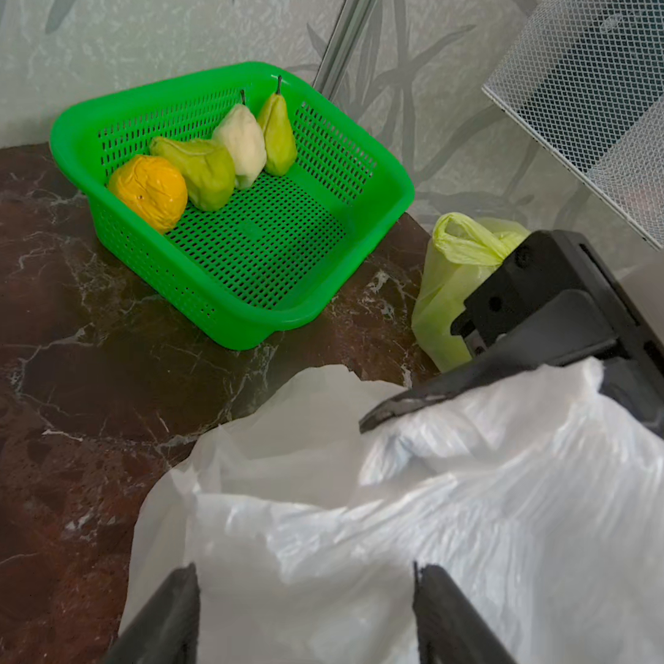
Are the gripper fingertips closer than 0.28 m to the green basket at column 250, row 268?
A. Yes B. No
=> B
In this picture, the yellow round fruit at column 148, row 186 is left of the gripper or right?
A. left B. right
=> A
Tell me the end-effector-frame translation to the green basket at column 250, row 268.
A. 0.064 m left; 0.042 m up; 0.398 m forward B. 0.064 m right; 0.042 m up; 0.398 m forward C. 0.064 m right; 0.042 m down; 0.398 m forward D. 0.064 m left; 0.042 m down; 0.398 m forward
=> D
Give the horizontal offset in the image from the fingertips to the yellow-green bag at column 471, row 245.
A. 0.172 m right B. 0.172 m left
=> A
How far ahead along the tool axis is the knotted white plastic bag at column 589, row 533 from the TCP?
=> 0.009 m
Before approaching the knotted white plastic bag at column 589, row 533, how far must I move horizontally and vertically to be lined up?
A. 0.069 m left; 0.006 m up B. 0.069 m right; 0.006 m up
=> B
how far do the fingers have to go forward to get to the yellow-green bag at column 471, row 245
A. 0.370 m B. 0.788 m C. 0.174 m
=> A
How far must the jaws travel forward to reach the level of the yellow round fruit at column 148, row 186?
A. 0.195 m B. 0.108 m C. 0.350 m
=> C
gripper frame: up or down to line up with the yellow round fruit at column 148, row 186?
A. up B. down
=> A
